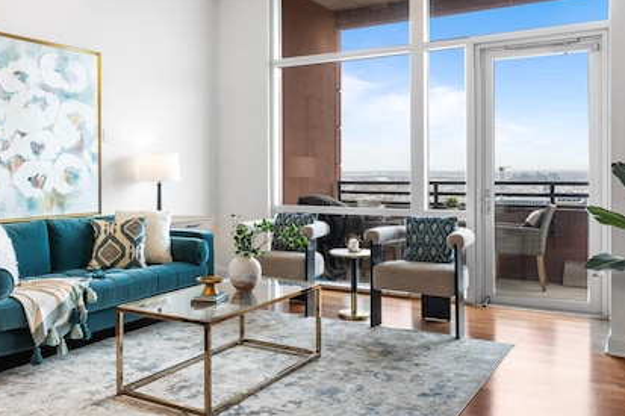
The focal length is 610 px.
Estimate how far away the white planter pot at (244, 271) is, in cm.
353.5
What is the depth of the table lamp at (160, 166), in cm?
538.7
